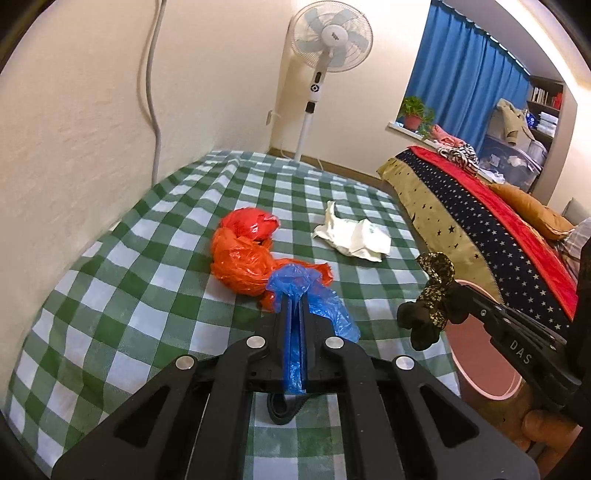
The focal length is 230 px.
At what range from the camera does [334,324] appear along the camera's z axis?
0.410 feet

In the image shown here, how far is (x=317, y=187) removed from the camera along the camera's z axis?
48.2 cm

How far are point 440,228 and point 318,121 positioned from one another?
1106mm

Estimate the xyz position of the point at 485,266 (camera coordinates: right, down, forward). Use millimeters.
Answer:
(450, 58, 399)

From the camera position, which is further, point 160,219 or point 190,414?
point 160,219

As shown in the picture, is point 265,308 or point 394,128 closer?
point 265,308

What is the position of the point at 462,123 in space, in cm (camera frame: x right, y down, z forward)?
(173.5, -122.8, 165.7)

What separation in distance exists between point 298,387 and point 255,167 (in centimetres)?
48.6

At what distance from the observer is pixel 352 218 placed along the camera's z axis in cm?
41.1

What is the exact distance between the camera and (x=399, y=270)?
0.315 metres

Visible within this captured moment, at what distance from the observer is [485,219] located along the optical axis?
1.413 ft

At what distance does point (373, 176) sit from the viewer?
1.584 metres

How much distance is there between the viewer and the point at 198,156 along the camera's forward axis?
48.0cm

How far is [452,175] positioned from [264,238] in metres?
0.695

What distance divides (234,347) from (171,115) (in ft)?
1.287

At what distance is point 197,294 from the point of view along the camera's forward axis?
21.0 centimetres

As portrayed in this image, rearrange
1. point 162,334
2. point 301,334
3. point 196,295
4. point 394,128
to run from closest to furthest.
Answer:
1. point 301,334
2. point 162,334
3. point 196,295
4. point 394,128

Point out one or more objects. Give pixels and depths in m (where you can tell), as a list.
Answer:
- grey cable (149, 87)
- white crumpled bag (355, 236): 0.340 m
- cloth (434, 292): 0.187 m
- green checked bedcover (111, 295): 0.157 m
- crumpled blue plastic bag (329, 307): 0.130 m
- pink bin (477, 355)
